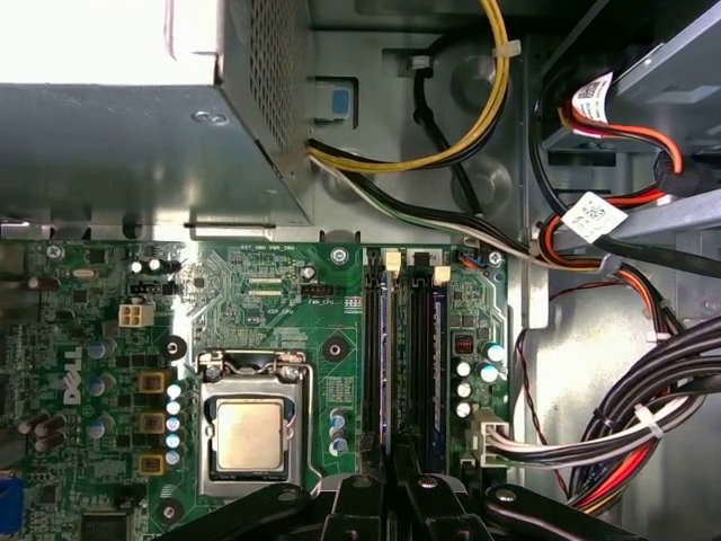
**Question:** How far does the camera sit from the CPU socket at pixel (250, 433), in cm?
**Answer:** 19.9

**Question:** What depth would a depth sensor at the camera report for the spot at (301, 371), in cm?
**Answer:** 20.5

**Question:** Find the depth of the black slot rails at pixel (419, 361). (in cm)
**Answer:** 19.7

